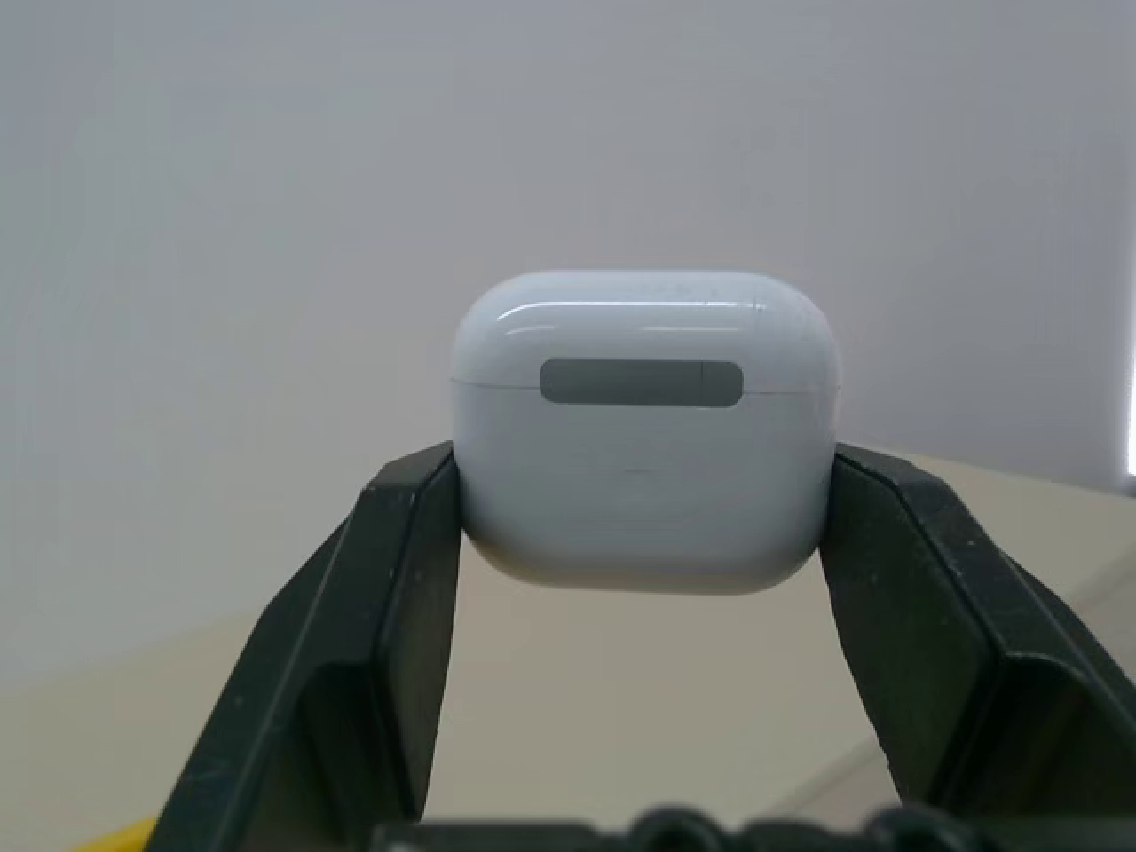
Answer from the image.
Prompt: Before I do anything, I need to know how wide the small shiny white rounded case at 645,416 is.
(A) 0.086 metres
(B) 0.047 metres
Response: B

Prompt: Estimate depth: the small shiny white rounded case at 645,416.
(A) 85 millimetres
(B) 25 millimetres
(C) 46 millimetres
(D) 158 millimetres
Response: A

